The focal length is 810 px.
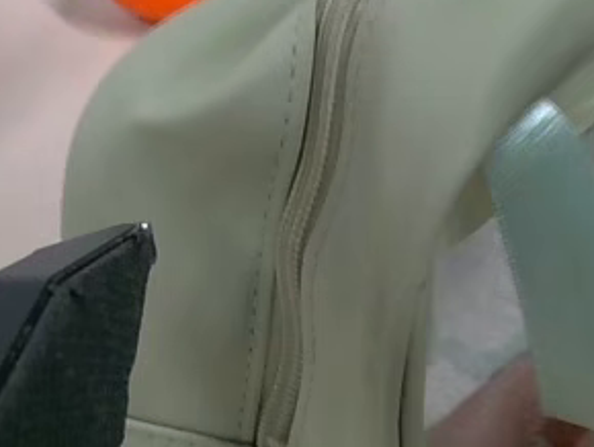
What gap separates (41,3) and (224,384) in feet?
1.427

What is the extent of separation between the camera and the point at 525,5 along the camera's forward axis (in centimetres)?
12.2

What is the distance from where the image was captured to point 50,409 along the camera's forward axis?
7.4 cm

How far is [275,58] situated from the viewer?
135mm

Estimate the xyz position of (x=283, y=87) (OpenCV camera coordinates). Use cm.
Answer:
(-0.2, -2.2, 13.3)

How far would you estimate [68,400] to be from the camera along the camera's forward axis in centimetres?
7.8

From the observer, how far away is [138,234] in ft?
0.344

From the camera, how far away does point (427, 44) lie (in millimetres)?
122

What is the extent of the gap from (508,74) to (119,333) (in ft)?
0.209

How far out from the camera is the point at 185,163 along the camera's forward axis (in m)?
0.146

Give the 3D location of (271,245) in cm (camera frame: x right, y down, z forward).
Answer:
(-0.4, 0.4, 14.0)

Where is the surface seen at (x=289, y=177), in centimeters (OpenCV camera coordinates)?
(-0.1, -0.8, 13.5)

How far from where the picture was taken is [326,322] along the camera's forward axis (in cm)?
13.3

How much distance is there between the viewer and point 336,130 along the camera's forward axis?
0.421 ft

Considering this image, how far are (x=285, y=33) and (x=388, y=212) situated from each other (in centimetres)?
3.8

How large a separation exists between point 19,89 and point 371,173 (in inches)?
14.07

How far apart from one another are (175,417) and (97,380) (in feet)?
0.260
